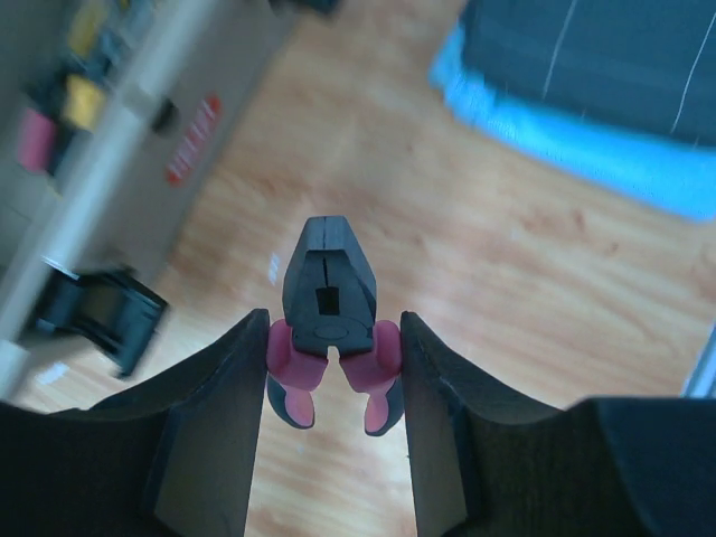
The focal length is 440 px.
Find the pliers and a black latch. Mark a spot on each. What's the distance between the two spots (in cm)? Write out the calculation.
Pliers: pixel (329, 280), depth ≈ 11.0 cm
Black latch: pixel (107, 308), depth ≈ 28.5 cm
Offset across the image ≈ 15.8 cm
Depth offset = 28.5 - 11.0 = 17.5 cm
Straight-line distance = √(offset across the image² + depth offset²) = √(15.8² + 17.5²) = 23.6 cm
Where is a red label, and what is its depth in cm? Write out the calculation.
Position in the image: (190, 150)
Edge pixels: (172, 184), (217, 98)
Apparent span = √((217 - 172)² + (184 - 98)²) = 97 px
Physical span ≈ 7.7 cm
Distance = focal length × physical span / apparent span = 440 × 7.7 / 97 = 34.9 cm
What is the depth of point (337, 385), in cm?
40.2
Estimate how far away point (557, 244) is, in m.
0.382
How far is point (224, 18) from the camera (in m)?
0.285
